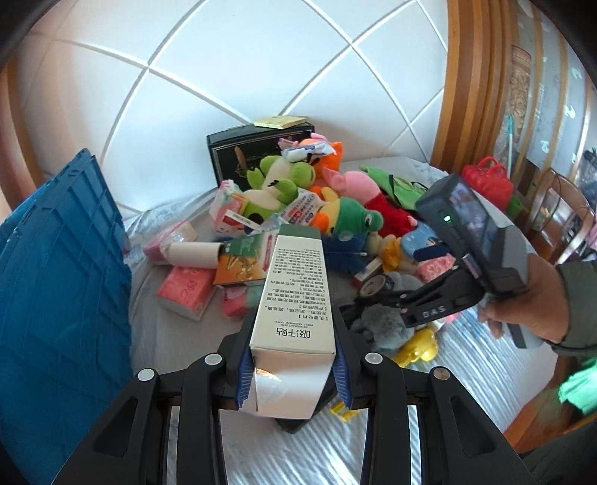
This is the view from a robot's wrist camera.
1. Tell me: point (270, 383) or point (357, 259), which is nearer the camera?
point (270, 383)
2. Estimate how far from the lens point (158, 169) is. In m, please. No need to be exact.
~0.58 metres
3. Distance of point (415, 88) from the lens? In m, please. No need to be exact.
~0.64 metres
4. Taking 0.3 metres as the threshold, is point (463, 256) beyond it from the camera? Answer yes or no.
no
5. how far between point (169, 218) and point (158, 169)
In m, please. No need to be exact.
~0.16 metres
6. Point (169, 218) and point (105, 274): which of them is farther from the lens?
point (169, 218)
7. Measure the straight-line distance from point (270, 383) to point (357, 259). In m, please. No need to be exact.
~0.30 metres
